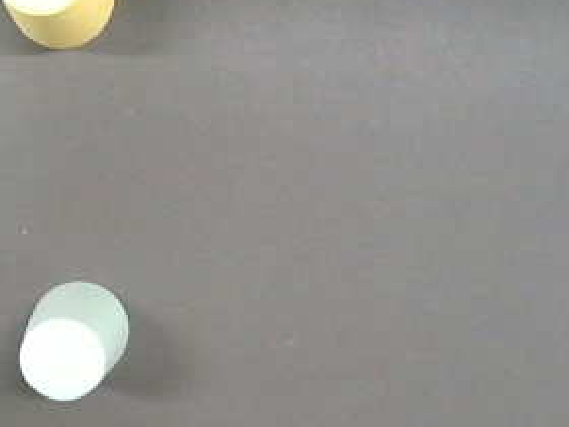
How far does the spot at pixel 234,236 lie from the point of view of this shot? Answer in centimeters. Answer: 58.8 cm
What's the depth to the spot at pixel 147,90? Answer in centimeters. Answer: 57.1 cm
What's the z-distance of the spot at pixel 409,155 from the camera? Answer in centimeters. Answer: 59.8 cm
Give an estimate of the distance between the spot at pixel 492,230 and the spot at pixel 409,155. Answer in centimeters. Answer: 8.5 cm
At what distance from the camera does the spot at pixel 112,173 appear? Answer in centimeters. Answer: 57.3 cm
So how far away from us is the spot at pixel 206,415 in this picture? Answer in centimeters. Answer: 59.8 cm
